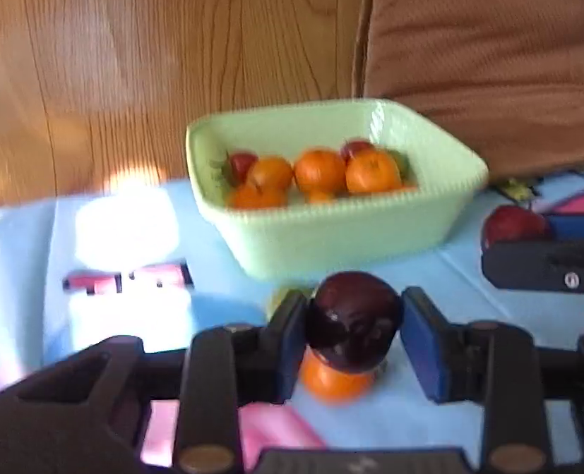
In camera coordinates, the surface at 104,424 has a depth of 2.7 in.
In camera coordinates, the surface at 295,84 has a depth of 18.5 in.
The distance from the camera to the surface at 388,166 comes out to 13.9 in.
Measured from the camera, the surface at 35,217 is 14.2 in away.
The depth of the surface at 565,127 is 18.8 in.
